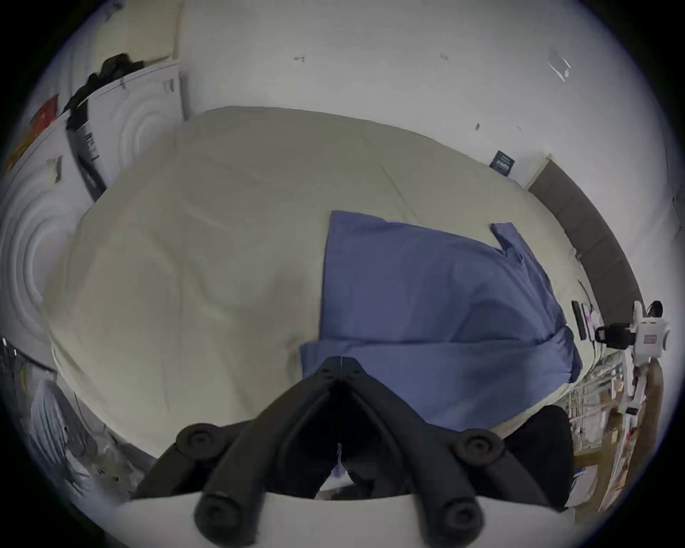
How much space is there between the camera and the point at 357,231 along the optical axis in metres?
0.32

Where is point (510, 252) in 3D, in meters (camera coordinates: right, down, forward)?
(0.413, -0.056, 0.388)

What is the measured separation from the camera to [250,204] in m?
0.31

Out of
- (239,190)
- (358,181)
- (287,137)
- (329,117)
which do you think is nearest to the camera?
(239,190)

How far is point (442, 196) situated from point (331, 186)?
0.948ft

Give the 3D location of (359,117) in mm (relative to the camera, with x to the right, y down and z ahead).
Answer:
(83, -788, 809)

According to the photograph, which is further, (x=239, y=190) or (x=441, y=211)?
(x=441, y=211)

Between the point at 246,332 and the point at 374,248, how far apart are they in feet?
0.70

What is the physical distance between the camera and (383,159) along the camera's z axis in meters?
0.50

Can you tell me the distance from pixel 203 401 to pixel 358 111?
115.6 cm

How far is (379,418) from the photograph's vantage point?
0.198 ft

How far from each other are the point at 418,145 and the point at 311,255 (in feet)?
2.45

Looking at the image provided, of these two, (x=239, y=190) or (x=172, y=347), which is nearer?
(x=172, y=347)

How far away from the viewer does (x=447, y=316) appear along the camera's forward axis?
265 mm

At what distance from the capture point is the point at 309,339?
0.22 metres

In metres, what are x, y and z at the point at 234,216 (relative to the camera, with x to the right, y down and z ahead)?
(-0.176, -0.095, 0.292)

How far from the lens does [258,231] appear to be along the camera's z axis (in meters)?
0.28

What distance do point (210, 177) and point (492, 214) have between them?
0.74 metres

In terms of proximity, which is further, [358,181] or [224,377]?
[358,181]

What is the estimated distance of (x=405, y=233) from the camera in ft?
1.09

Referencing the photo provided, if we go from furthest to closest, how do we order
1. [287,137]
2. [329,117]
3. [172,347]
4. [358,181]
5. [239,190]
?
1. [329,117]
2. [287,137]
3. [358,181]
4. [239,190]
5. [172,347]

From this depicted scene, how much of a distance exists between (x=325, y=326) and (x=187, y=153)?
23.08 inches

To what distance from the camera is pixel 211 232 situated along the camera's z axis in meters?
0.27
